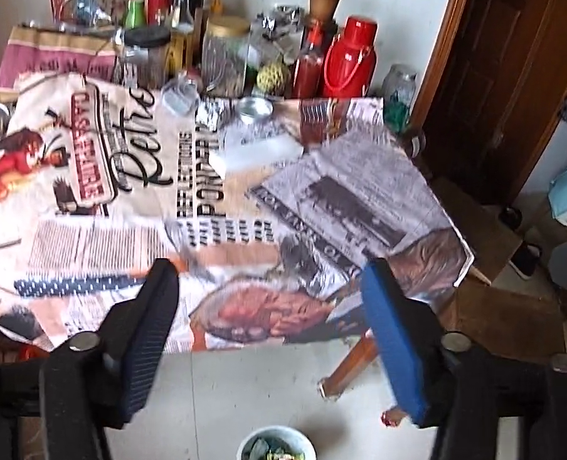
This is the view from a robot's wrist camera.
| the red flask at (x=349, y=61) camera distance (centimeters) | 70.6 |
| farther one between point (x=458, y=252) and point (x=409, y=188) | point (x=409, y=188) |
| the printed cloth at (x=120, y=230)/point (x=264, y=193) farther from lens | point (x=264, y=193) |
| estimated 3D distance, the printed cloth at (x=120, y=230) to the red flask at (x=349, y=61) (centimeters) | 53.5 |
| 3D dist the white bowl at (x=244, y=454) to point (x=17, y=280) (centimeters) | 65.3 |
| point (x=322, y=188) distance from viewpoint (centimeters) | 59.7 |
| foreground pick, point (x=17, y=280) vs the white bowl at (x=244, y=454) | point (x=17, y=280) |
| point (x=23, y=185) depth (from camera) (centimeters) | 48.9 |
